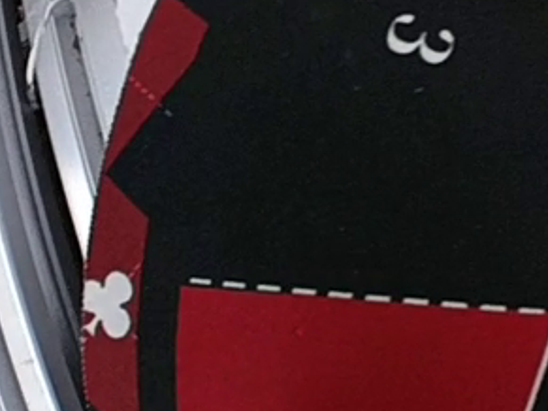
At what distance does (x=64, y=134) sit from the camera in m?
0.176

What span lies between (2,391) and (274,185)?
0.092 m

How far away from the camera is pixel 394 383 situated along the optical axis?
0.402ft

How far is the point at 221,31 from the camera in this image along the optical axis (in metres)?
0.142

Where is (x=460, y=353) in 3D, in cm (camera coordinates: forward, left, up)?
(11.9, -3.6, -2.9)

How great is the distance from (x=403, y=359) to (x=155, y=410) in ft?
0.186

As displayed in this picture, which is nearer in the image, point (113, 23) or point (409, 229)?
point (409, 229)

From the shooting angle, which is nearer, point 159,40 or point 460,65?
point 460,65

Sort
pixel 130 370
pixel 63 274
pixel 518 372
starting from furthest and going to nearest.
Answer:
pixel 63 274, pixel 130 370, pixel 518 372

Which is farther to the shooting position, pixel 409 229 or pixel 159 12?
pixel 159 12

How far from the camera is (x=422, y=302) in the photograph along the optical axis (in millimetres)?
122

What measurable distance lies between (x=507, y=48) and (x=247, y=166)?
0.195ft

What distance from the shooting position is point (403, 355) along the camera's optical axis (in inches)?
4.82

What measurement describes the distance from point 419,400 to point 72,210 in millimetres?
106

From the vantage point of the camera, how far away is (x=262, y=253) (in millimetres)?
133

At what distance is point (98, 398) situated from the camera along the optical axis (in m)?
0.142

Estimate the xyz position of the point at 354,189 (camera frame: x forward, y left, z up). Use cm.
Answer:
(12.9, -1.6, 0.3)

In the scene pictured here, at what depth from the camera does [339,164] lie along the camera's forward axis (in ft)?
0.428

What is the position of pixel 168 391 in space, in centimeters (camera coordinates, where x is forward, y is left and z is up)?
(13.7, 2.4, -4.0)

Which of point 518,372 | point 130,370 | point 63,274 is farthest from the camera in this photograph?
point 63,274

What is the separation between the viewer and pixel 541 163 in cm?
11.8

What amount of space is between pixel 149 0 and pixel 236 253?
0.067 m
